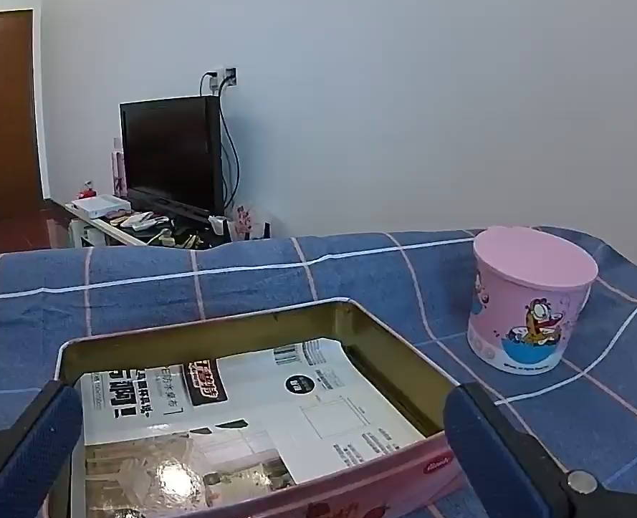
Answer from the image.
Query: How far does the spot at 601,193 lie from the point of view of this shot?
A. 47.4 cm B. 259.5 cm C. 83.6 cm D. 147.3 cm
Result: C
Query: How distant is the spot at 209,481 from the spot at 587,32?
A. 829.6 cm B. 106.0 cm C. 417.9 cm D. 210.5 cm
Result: B
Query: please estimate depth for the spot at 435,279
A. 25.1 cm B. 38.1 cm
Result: B
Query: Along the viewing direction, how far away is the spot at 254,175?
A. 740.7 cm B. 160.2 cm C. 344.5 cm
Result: B
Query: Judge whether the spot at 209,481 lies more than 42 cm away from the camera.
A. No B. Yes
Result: A
